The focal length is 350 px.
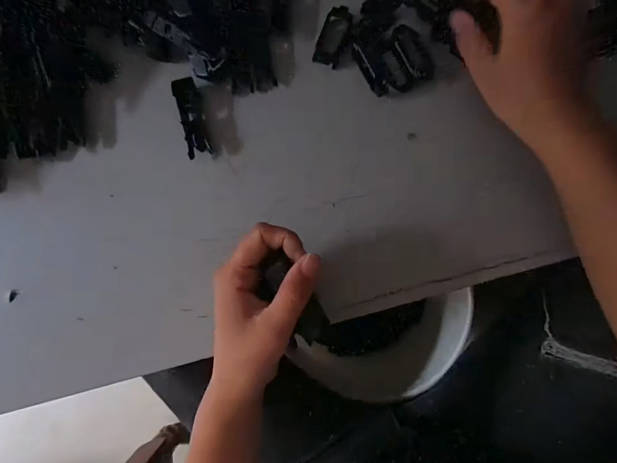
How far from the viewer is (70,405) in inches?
36.69

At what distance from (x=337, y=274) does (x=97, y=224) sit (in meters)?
0.216

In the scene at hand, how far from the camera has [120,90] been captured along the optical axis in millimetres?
302

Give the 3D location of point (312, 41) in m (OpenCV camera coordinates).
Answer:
(0.004, -0.163, 0.301)

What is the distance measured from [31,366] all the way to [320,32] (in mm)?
378

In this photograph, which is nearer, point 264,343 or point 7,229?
point 264,343

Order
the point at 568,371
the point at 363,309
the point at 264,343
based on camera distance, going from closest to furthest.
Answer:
the point at 264,343 < the point at 363,309 < the point at 568,371

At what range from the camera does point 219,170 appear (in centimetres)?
30.5

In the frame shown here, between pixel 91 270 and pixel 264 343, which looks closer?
pixel 264 343

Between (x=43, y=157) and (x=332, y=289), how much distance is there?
0.885ft

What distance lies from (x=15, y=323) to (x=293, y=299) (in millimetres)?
260

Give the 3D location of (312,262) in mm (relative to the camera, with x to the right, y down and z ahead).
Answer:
(3, 20, 223)

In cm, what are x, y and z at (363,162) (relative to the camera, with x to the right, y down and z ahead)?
(4.8, -6.0, 30.1)

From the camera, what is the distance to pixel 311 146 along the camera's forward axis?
308mm

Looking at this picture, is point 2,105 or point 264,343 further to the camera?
point 2,105

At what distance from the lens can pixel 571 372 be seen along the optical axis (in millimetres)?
326

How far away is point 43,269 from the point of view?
0.308m

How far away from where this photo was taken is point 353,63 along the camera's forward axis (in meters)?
0.302

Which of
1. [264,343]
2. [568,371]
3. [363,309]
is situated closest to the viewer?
[264,343]

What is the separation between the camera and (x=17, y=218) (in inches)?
12.07

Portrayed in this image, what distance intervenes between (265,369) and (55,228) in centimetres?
23.4

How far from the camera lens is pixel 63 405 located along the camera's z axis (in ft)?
3.065

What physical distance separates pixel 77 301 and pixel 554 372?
17.96 inches
